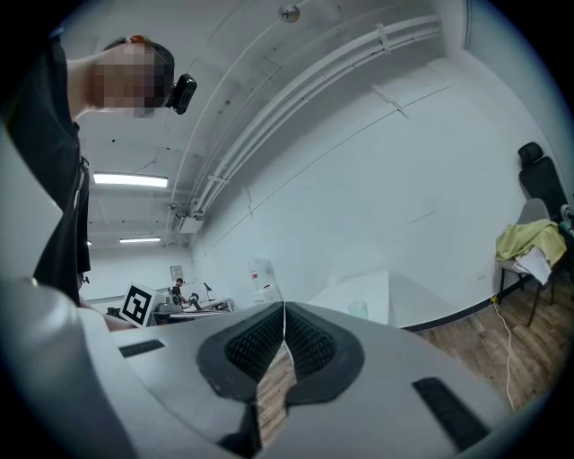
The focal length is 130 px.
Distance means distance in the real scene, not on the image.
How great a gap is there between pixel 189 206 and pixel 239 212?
1326 millimetres

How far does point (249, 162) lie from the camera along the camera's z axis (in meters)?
2.134

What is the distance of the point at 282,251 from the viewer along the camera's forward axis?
5.778 ft

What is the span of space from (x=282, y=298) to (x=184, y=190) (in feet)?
9.866

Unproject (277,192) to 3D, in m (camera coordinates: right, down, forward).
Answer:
(-0.132, -0.520, 1.787)

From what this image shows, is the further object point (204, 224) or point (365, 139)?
point (204, 224)

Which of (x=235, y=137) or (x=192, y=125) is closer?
(x=192, y=125)

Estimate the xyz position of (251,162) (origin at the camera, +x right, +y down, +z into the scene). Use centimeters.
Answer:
(-60.4, -115.2, 210.9)

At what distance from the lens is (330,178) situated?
4.445 feet

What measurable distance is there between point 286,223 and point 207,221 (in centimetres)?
251.2

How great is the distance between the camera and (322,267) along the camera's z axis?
56.58 inches

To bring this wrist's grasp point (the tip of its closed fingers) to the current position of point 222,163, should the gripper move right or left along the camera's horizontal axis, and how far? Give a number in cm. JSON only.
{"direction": "left", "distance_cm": 87.2}

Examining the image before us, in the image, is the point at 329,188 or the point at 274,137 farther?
the point at 274,137

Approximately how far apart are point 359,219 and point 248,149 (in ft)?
5.093

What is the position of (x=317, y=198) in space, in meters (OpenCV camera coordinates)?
(0.328, -0.356, 1.454)

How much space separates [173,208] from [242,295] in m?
2.114

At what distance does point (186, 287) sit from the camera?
3.728 m

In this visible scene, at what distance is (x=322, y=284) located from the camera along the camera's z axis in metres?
1.439

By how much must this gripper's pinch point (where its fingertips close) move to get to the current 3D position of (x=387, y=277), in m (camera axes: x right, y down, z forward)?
(0.746, 0.291, 0.727)

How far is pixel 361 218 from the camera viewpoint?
118.7 cm

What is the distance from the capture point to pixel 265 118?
1307mm

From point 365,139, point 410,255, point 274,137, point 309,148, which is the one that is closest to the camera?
point 410,255

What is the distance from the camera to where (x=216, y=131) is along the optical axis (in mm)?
1852

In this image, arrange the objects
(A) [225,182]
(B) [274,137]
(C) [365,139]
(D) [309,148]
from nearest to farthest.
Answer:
1. (C) [365,139]
2. (D) [309,148]
3. (B) [274,137]
4. (A) [225,182]

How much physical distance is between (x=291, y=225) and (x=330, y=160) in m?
0.881

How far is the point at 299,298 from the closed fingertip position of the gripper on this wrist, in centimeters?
173.3

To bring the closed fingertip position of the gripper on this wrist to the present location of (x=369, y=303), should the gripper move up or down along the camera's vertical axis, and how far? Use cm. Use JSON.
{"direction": "down", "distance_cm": 34.4}
